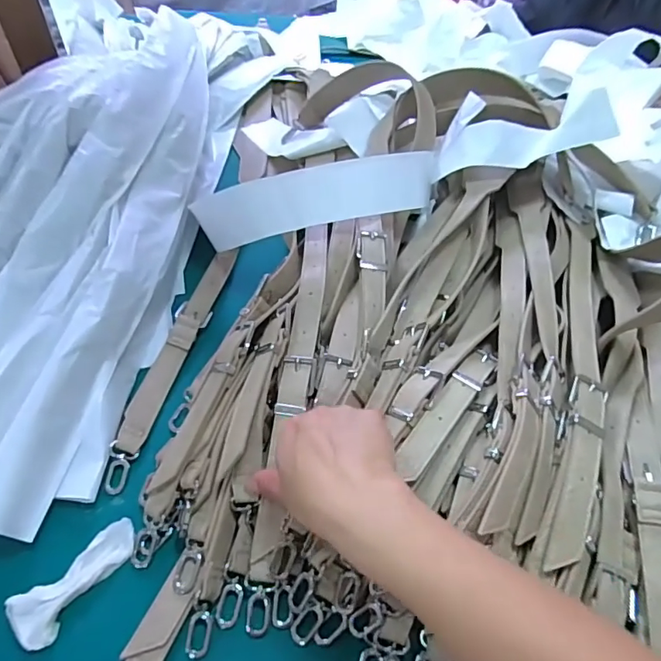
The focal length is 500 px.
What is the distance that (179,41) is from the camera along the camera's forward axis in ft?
2.237

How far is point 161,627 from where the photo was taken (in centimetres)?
36.2

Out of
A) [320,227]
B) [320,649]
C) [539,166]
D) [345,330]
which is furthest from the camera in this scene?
[539,166]

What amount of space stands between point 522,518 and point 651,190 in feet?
1.531

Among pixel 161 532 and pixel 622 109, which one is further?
pixel 622 109

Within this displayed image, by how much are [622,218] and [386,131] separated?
1.014 ft

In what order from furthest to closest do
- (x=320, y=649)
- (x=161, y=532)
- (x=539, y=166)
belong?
(x=539, y=166), (x=161, y=532), (x=320, y=649)

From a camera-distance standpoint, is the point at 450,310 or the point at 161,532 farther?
the point at 450,310

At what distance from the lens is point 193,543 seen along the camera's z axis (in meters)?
0.391

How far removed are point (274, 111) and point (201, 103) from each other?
190 mm

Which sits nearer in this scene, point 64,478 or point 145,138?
point 64,478

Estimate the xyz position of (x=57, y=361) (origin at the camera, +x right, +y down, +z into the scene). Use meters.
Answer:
(-0.234, 0.026, 0.428)

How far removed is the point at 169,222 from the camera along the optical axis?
56.0 cm

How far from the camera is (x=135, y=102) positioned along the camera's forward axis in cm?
55.8

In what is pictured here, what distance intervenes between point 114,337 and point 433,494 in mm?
318

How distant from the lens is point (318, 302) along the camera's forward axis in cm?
46.7

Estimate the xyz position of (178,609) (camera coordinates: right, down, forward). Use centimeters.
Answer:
(-11.3, 20.7, 36.9)

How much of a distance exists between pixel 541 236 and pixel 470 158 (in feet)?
0.402

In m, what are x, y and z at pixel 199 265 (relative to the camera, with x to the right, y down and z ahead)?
(-0.161, -0.080, 0.613)

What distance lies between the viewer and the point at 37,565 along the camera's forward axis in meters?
0.390

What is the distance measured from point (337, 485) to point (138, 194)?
1.307 feet

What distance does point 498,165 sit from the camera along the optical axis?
1.888 ft

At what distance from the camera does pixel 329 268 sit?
502mm
